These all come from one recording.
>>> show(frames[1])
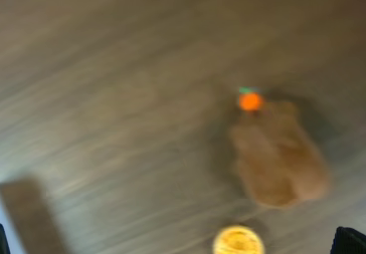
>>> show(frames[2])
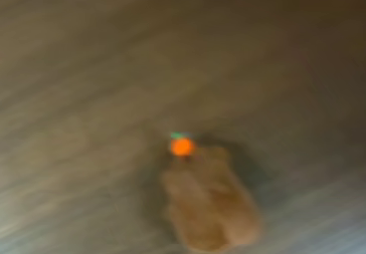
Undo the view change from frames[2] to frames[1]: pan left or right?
Right.
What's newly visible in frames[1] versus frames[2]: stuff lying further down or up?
Down.
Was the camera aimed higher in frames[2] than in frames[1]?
Yes.
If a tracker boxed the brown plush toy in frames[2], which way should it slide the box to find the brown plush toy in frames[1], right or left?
Right.
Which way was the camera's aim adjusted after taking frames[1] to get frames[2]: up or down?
Up.
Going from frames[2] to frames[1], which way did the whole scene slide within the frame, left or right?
Right.
